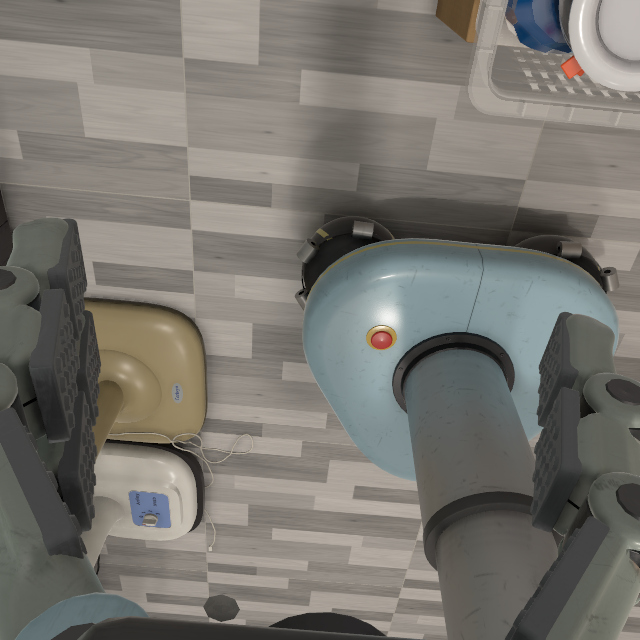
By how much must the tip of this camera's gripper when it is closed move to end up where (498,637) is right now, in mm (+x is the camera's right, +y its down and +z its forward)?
(167, 298, 379)

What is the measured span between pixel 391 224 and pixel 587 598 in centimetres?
100.0

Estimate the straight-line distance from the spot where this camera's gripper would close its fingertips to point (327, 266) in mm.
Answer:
779

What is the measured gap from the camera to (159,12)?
0.864 metres

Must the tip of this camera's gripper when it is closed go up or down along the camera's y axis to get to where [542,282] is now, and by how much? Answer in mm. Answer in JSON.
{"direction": "up", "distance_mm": 54}

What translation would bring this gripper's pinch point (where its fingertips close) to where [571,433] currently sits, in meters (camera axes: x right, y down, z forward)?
(0.047, 0.022, -0.041)

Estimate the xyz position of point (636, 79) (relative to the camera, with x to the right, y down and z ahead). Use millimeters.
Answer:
(272, -206, 480)

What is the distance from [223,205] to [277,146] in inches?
6.01

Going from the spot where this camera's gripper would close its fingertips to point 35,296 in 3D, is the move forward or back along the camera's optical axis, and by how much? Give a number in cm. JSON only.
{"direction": "back", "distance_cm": 3.9}

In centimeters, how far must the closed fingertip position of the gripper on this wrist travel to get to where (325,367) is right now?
77.3

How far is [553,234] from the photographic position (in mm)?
1049

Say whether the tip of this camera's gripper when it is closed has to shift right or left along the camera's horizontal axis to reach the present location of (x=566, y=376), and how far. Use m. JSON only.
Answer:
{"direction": "right", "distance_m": 0.054}

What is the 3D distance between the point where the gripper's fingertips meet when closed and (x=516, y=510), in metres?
0.573

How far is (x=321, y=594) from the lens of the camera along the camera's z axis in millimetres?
1764

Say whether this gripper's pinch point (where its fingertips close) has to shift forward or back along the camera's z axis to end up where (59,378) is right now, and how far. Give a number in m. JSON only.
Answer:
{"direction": "back", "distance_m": 0.052}

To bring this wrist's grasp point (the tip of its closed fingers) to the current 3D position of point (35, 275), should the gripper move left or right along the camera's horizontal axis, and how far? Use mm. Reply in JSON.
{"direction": "left", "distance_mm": 57}

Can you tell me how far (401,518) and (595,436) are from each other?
5.036 feet

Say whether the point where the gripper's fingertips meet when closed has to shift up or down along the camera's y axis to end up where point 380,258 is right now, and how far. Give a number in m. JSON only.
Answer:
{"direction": "up", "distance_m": 0.090}

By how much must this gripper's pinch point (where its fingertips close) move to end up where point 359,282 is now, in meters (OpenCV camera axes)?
(0.058, -0.055, 0.680)

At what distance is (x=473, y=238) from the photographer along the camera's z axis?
105.9 cm
